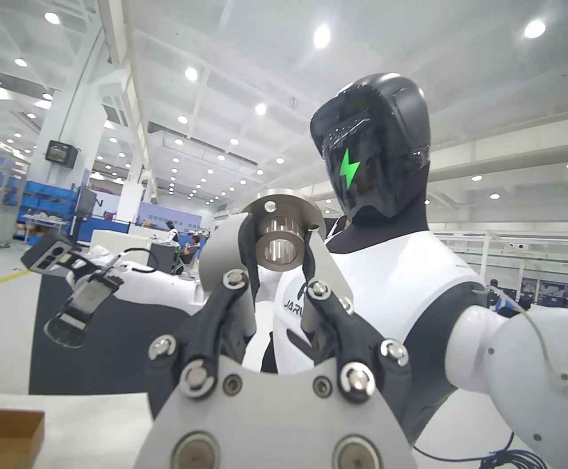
* **depth to the spot at pixel (72, 57) (centimeters):** 404
* **Distance (the spot at pixel (400, 264), the spot at pixel (61, 96)) (centimeters):** 639
* **the spot at pixel (467, 231) camera range (centimeters):** 620
* **the spot at pixel (502, 279) distance to camera (centimeters):** 553
* **the spot at pixel (400, 264) z distance from camera (centimeters):** 27
